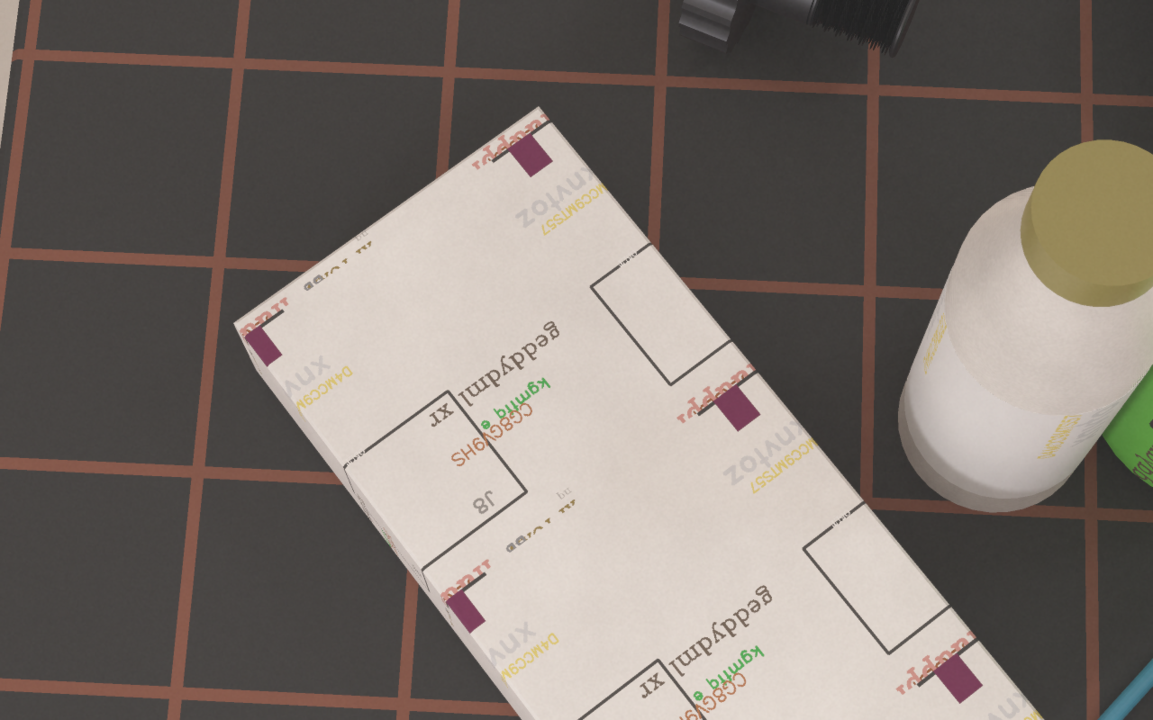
Input: Please estimate how far the surface at (662,532) lies from the surface at (676,4). No need to be exact. Tell me briefly.
Output: ~16 cm
Input: Estimate how far from the lens the bottle located at (1036,333) is. No need to be exact. Tell me briefly.
Output: Around 49 cm.
Input: What depth does the camera see the surface at (662,532) at? No need to be exact. Tell me briefly.
Output: Depth: 56 cm.
Input: Could you estimate how far the surface at (319,408) is from the camera? No need to be exact. Tell me briefly.
Output: The depth is 57 cm.
